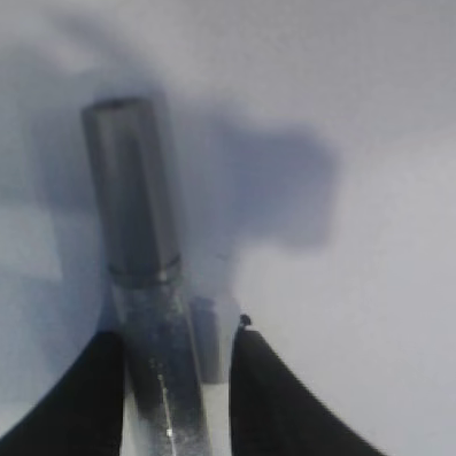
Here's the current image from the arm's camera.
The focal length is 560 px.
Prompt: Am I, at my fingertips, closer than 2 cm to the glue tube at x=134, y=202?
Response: no

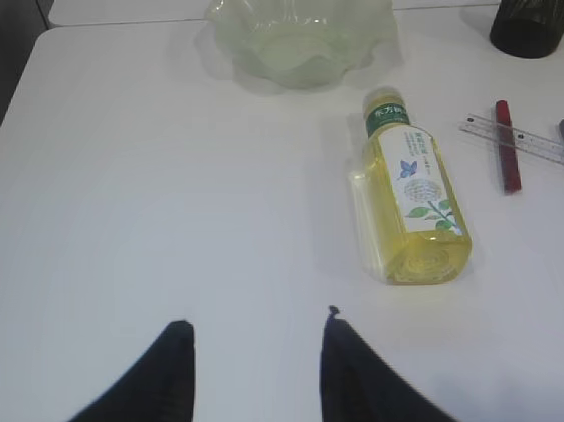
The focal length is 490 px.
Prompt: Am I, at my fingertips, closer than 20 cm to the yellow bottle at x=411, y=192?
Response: no

